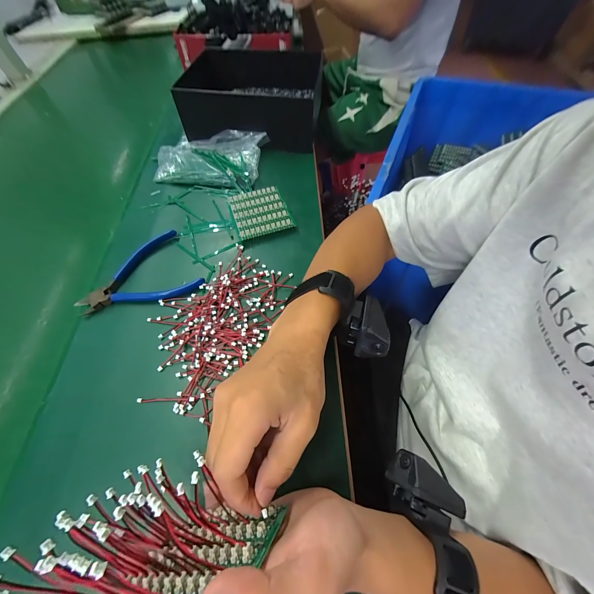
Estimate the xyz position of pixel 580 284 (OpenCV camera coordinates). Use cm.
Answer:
(19.3, -0.9, 17.9)

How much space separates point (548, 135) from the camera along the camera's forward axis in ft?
0.68

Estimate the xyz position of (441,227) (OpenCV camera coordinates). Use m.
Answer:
(0.147, -0.071, 0.270)

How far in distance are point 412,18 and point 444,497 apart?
1.07 metres

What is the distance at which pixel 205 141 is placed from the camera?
482 mm

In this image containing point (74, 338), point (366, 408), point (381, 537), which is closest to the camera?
point (381, 537)

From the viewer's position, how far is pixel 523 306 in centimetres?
24.3

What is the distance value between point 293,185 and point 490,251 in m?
0.30

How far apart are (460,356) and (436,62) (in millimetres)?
1008

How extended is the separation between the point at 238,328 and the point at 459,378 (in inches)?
10.49

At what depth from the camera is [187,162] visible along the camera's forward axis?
432 mm

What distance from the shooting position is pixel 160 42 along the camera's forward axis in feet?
3.23

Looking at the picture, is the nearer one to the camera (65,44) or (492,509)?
(492,509)

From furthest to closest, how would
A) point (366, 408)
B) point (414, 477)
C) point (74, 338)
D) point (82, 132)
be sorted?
point (82, 132) > point (366, 408) > point (74, 338) > point (414, 477)

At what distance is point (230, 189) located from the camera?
0.43 metres

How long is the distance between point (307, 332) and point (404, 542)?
0.15 metres

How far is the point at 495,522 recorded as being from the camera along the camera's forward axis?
259 millimetres

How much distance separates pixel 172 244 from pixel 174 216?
0.185 feet

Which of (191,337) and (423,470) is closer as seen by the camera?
(423,470)

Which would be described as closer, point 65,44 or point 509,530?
point 509,530

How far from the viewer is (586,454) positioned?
0.18 metres

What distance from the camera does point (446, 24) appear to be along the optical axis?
2.507ft

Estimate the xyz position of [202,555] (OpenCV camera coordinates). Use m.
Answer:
(-0.054, 0.150, 0.153)
